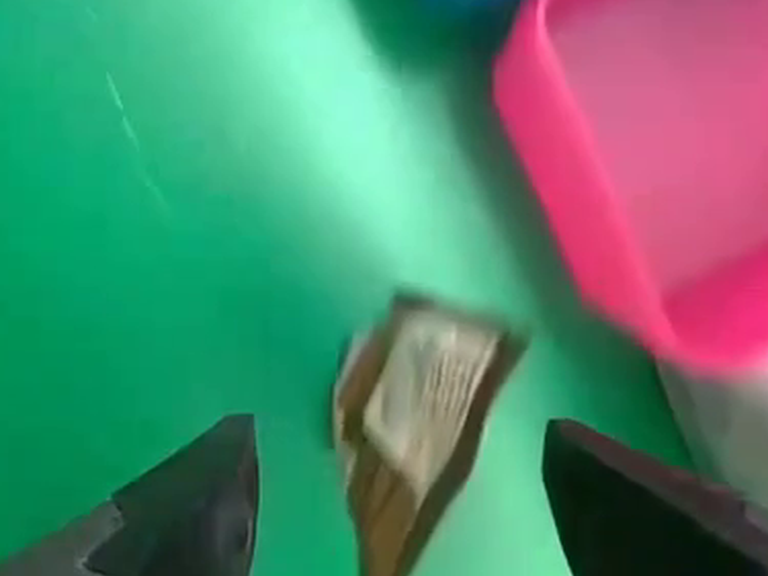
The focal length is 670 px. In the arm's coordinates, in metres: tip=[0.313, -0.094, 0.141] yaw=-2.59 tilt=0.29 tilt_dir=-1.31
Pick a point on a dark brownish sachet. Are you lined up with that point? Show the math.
Dark brownish sachet: pixel (408, 439)
Spot straight below the gripper: (343, 345)
Offset right in the picture ≈ 0.011 m
Offset up in the picture ≈ -0.016 m
Picture right, in the arm's axes = (cos(yaw), sin(yaw)) = (cos(-2.59), sin(-2.59)) = (-0.852, -0.524)
Picture up, in the arm's axes = (-sin(yaw), cos(yaw)) = (0.524, -0.852)
Move = offset right * picture right + offset up * picture up = 0.011 * (-0.852, -0.524) + (-0.016) * (0.524, -0.852) = (-0.018, 0.008) m
New position = tip + move = (0.313, -0.094) + (-0.018, 0.008) = (0.295, -0.086) m
Distance to move = sqrt((-0.018)^2 + 0.008^2) = 0.01970 m
Lined up (within 0.02 m)? 0.01970 < 0.02, so yes
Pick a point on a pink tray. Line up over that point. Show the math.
Pink tray: pixel (746, 142)
Spot straight below the gripper: (343, 345)
Offset right in the picture ≈ 0.152 m
Offset up in the picture ≈ 0.075 m
Picture right, in the arm's axes = (cos(yaw), sin(yaw)) = (cos(-2.59), sin(-2.59)) = (-0.852, -0.524)
Picture up, in the arm's axes = (-sin(yaw), cos(yaw)) = (0.524, -0.852)
Move = offset right * picture right + offset up * picture up = 0.152 * (-0.852, -0.524) + 0.075 * (0.524, -0.852) = (-0.090, -0.144) m
New position = tip + move = (0.313, -0.094) + (-0.090, -0.144) = (0.223, -0.238) m
Distance to move = sqrt((-0.090)^2 + (-0.144)^2) = 0.170 m
Already lined up (within 0.02 m)? 0.170 >= 0.02, so no
